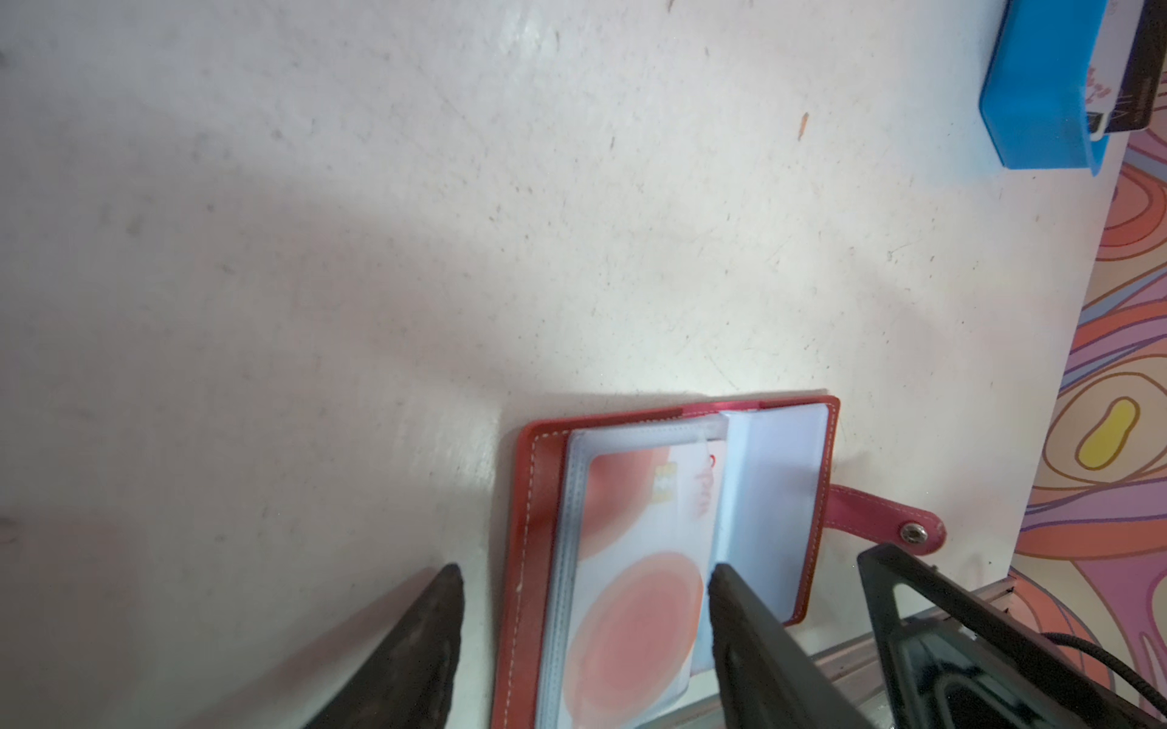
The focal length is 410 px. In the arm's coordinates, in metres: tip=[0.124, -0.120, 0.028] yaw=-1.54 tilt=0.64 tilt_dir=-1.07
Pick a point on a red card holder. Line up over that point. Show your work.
Red card holder: pixel (848, 509)
Where the gripper would land: (549, 555)
Gap right in the picture ~ 0.151 m
Gap up in the picture ~ -0.032 m (as if seen from straight overhead; perspective puts the point's pixel above the landing spot)
Picture right, in the arm's axes = (cos(yaw), sin(yaw)) = (cos(-1.54), sin(-1.54)) = (0.031, -1.000)
Picture up, in the arm's axes = (-sin(yaw), cos(yaw)) = (1.000, 0.031)
Move = gap right * picture right + gap up * picture up = 0.151 * (0.031, -1.000) + (-0.032) * (1.000, 0.031) = (-0.027, -0.152) m
Target = tip + move = (0.124, -0.120) + (-0.027, -0.152) = (0.097, -0.272) m
Length of the move = sqrt((-0.027)**2 + (-0.152)**2) = 0.154 m
Lined up already (within 0.02 m)? 0.154 >= 0.02, so no
